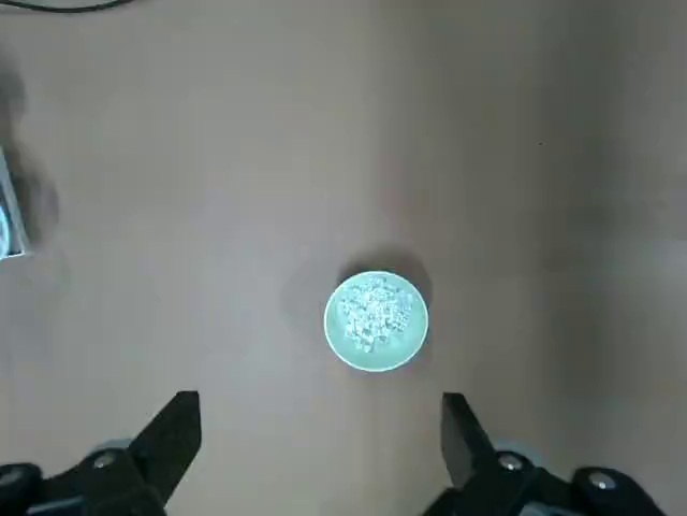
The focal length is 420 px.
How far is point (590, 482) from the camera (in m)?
0.088
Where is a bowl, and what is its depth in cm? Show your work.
Pixel: (377, 321)
Edges: (323, 321), (428, 321)
Apparent size = 428 - 323 = 105 px
True size: about 13.8 cm
Depth = focal length * true size / apparent size = 420 * 13.8 / 105 = 55.2 cm
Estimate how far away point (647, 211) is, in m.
0.564
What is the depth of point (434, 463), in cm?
62.5
